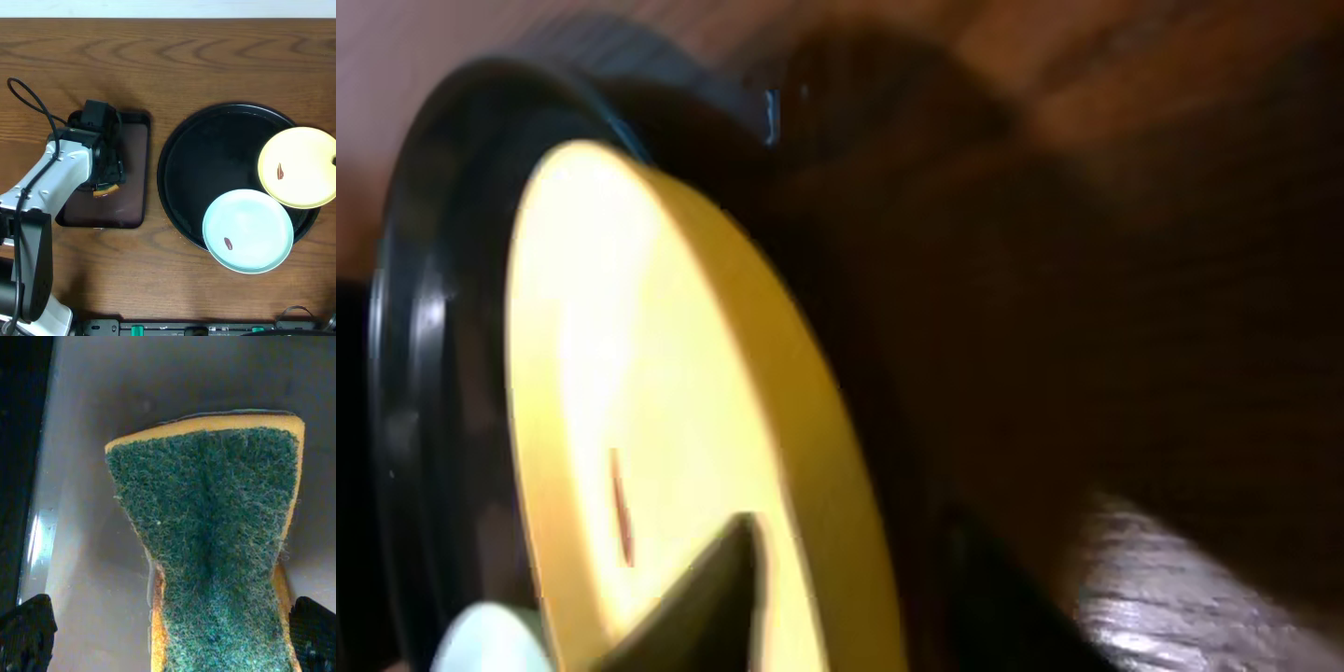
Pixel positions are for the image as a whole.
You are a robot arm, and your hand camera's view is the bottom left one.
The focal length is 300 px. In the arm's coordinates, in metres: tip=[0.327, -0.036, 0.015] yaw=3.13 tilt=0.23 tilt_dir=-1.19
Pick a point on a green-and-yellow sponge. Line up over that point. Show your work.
Green-and-yellow sponge: at (213, 531)
Spot straight below the gripper: (168, 611)
Error right in the picture: about 0.013 m
Error up in the picture: about 0.027 m
Picture right, in the arm's axes = (cos(yaw), sin(yaw)) = (cos(3.13), sin(3.13)) = (-1.000, 0.012)
Picture up, in the arm's axes = (-sin(yaw), cos(yaw)) = (-0.012, -1.000)
Move = error right * picture right + error up * picture up = 0.013 * (-1.000, 0.012) + 0.027 * (-0.012, -1.000) = (-0.013, -0.027) m
Target = tip + move = (0.327, -0.036) + (-0.013, -0.027) = (0.314, -0.063) m
Length of the move = sqrt((-0.013)^2 + (-0.027)^2) = 0.030 m
Lined up to begin with (within 0.02 m)? 0.030 >= 0.02, so no
